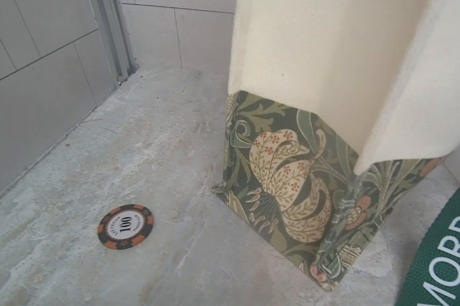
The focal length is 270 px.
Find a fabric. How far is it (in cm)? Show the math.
Position in the image: (315, 209)
Endpoints: (230, 97), (381, 224)
Size in the image = √((381 − 230)² + (224 − 97)²) = 197 px
Real size ≈ 12.3 cm
Depth = focal length × real size ÷ size in the image = 270 × 12.3 ÷ 197 = 16.9 cm
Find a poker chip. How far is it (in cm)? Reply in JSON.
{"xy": [124, 227], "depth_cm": 20.4}
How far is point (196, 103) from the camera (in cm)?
35.0
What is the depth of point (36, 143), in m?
0.324
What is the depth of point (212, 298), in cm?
17.1
